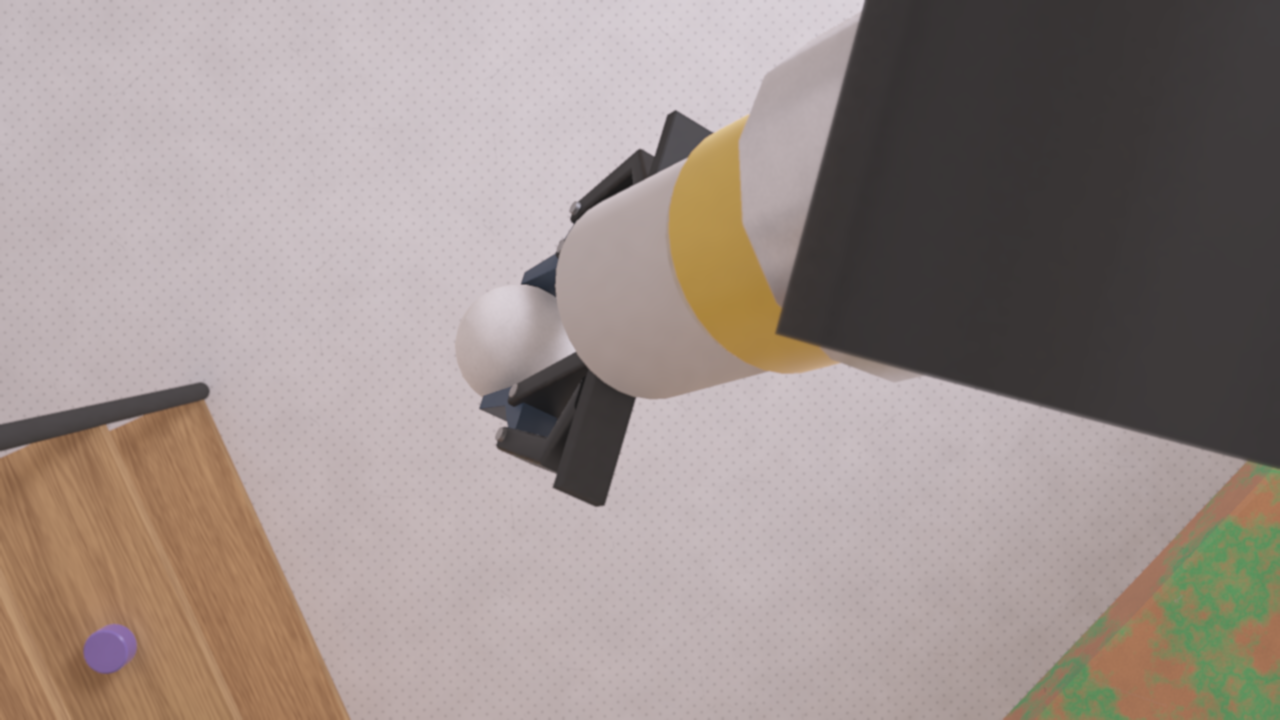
What's the z-distance of point (972, 390) from the camera (inches)? Return JSON. -> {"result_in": 54.6}
Need depth of point (913, 70) from the camera. I need it in inches. Return JSON. -> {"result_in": 9.5}
For the ball at pixel (509, 337) and point (179, 243), which is farther from the camera? Return JSON. -> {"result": "point (179, 243)"}
Which object lies further away from the lens, point (600, 637) or point (1041, 310)? Return JSON. -> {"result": "point (600, 637)"}
What's the range from the camera to point (1220, 159) (inches)? Return JSON. -> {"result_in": 8.5}
